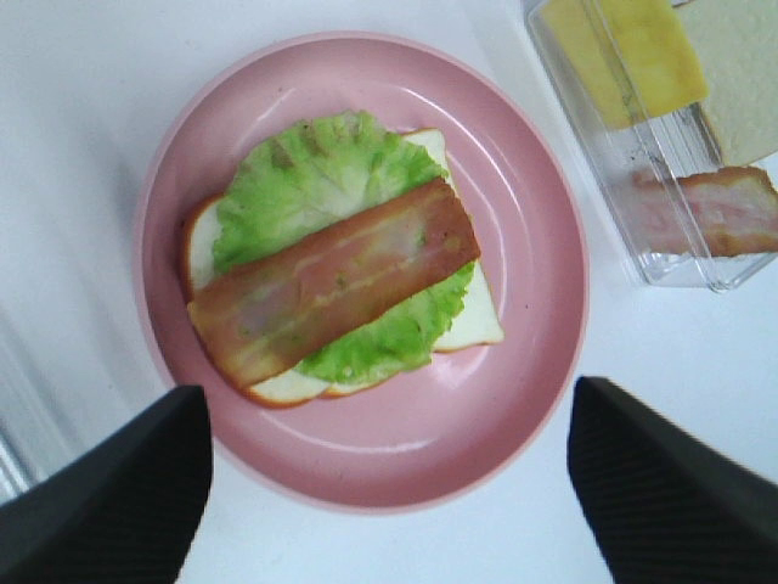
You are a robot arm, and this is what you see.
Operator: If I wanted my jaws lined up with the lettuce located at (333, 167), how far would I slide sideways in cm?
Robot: Left: 2.1cm
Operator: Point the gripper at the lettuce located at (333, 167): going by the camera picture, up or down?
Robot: Up
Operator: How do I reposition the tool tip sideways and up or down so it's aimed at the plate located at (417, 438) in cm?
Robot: Right: 1.6cm, then down: 10.3cm
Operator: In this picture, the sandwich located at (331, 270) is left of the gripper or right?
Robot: Left
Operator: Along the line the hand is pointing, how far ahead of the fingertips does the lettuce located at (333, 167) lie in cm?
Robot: Approximately 15.4cm
